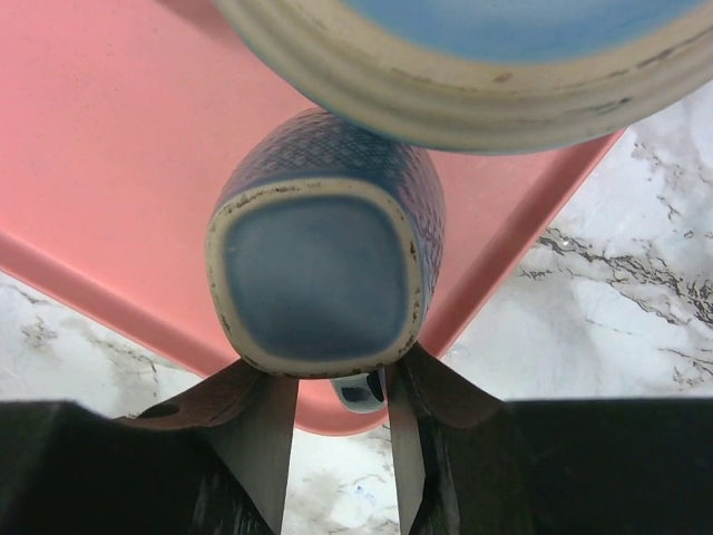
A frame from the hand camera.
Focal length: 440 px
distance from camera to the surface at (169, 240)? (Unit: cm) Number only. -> 17.7
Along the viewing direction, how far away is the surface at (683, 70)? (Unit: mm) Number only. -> 46
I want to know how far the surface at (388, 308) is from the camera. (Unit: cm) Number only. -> 8.6
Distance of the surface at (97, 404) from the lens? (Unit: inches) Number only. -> 8.3
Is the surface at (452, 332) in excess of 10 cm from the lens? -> Yep.
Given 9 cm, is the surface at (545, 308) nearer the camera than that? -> Nope.
